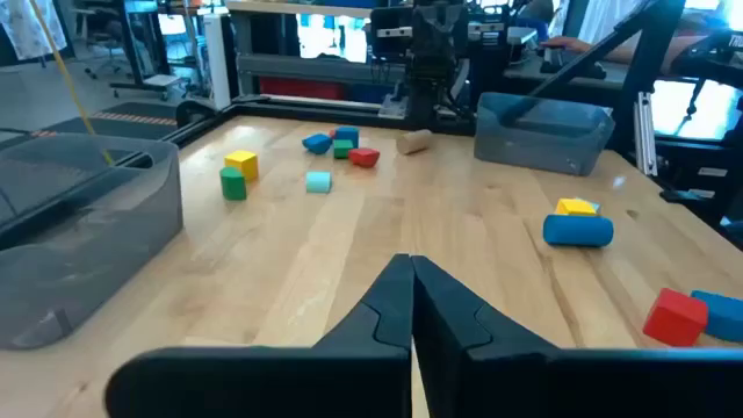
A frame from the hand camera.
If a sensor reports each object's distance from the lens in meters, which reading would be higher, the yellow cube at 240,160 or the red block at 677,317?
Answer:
The yellow cube.
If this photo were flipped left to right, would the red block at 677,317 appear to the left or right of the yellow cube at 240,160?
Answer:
Left.
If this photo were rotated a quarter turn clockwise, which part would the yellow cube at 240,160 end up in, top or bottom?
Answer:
Top.
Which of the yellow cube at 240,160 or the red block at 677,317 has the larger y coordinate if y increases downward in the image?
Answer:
The red block.
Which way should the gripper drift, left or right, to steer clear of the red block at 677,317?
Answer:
Left.
